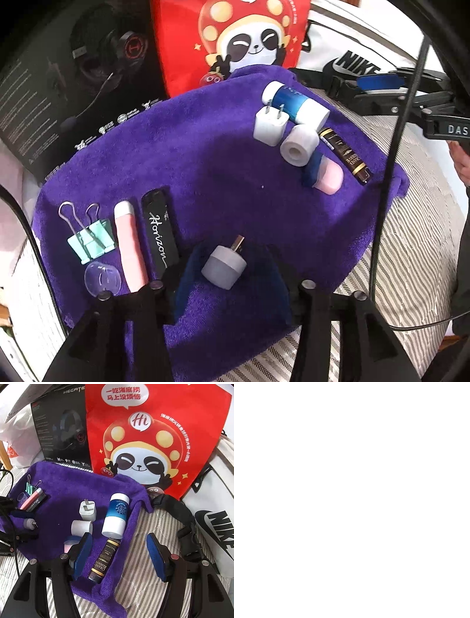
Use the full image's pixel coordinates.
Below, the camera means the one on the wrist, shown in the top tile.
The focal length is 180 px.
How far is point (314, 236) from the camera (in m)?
0.131
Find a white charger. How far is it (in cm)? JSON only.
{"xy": [270, 126], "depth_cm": 15.0}
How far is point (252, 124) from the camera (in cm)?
18.1
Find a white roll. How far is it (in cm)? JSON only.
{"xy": [298, 146], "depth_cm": 14.2}
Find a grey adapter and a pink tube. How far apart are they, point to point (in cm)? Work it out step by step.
Grey adapter: pixel (224, 266), depth ≈ 10.2 cm
Pink tube: pixel (130, 249), depth ≈ 11.2 cm
Difference across the image ≈ 6.8 cm
Depth difference = 11.2 − 10.2 = 1.0 cm
Total distance = √(difference across the image² + depth difference²) = √(6.8² + 1.0²) = 6.9 cm
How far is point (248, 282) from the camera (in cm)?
11.7
